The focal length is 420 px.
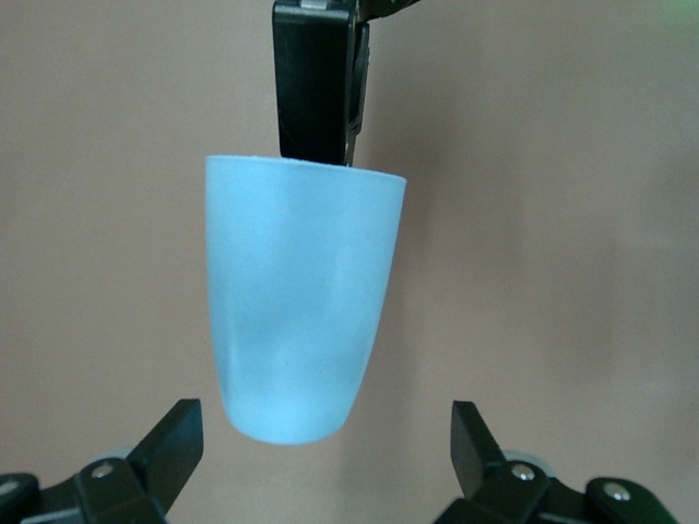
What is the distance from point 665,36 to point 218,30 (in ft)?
1.756

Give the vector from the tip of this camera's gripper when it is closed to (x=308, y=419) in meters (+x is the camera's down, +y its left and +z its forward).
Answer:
(-0.004, 0.007, -0.003)

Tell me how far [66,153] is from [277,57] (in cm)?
46.7

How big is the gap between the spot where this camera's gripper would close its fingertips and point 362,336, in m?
0.038

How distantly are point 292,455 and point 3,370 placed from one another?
35.1 cm

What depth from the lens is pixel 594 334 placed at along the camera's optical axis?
1.664 feet

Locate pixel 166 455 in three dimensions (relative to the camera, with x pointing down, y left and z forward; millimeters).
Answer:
(55, 54, 123)

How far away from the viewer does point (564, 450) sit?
1.660 feet

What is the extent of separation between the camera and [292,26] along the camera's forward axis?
0.139 meters

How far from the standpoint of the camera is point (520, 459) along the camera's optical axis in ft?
1.655

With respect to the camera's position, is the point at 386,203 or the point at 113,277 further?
the point at 113,277

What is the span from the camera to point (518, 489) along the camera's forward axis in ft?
0.322

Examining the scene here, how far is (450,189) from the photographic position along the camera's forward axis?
0.502 meters

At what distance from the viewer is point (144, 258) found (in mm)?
495

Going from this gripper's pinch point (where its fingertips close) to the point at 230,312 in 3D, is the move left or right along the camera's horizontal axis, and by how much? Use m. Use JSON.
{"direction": "left", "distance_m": 0.035}

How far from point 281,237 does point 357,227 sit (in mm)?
26

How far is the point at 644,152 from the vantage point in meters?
0.507

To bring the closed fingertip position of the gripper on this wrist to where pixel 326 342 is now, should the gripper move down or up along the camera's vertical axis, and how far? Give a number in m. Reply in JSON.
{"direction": "up", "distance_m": 0.034}

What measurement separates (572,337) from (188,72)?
1.826ft

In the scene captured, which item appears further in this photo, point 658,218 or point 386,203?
point 658,218

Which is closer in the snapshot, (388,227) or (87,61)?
(388,227)

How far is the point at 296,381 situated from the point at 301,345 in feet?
0.047

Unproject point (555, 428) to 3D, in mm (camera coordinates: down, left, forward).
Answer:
(195, -244, 506)

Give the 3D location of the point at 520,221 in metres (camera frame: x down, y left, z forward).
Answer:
(-0.055, -0.200, 0.504)

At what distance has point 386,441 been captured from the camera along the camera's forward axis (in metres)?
0.500
